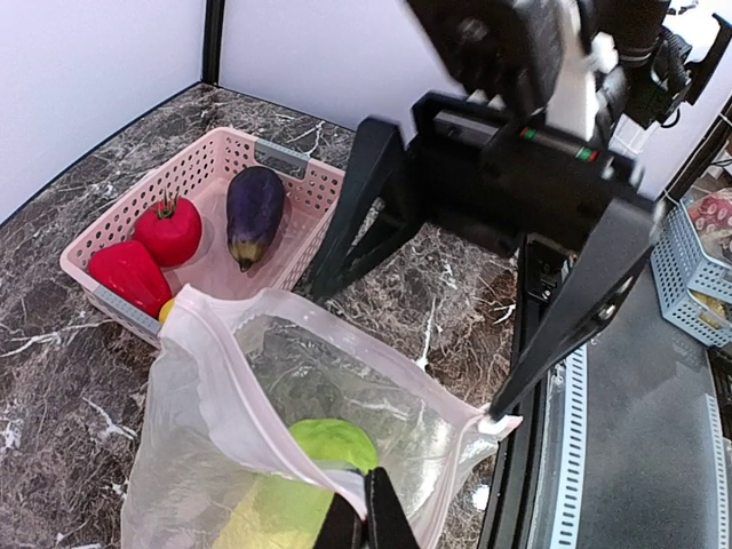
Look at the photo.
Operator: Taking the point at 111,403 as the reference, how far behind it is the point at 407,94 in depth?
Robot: 373 millimetres
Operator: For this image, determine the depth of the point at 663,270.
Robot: 628 millimetres
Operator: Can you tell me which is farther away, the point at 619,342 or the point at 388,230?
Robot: The point at 619,342
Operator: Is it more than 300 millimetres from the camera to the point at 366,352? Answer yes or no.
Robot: No
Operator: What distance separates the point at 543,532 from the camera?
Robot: 320 millimetres
